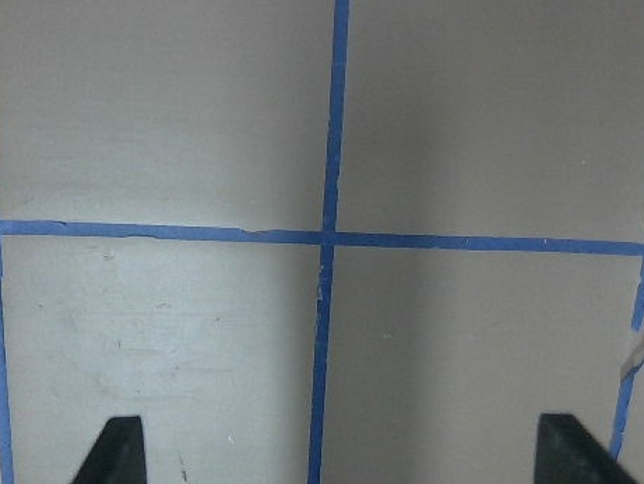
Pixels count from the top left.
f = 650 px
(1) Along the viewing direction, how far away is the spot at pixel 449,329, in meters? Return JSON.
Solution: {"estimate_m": 0.488}
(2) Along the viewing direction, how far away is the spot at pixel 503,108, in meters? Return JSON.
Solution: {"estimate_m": 0.461}
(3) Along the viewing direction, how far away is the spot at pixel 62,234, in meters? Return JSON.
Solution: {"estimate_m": 0.452}
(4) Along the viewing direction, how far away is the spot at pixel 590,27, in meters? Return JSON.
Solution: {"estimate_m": 0.456}
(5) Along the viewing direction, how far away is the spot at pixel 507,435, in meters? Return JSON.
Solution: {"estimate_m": 0.507}
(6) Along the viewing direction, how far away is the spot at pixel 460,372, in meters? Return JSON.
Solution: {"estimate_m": 0.495}
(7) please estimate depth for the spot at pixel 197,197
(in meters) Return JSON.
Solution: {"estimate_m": 0.455}
